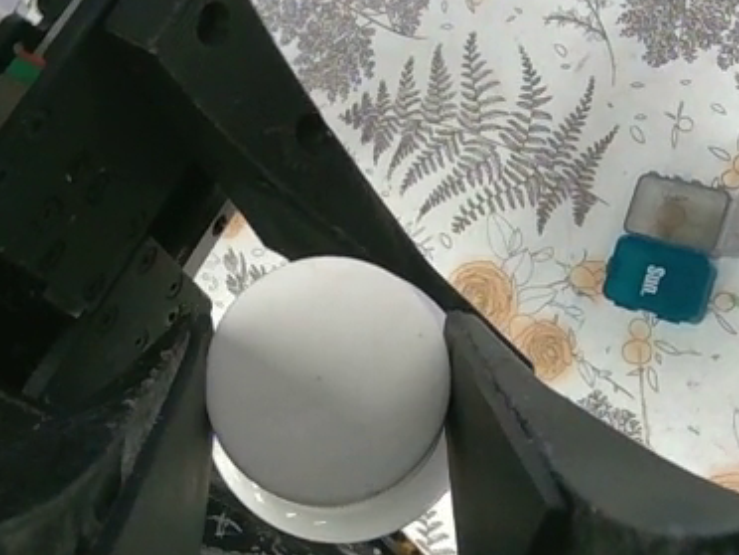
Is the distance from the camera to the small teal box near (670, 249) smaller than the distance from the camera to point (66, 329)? nope
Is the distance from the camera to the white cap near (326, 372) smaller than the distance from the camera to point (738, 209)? yep
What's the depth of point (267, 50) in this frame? 0.15 m, roughly.
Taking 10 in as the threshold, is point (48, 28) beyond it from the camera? nope
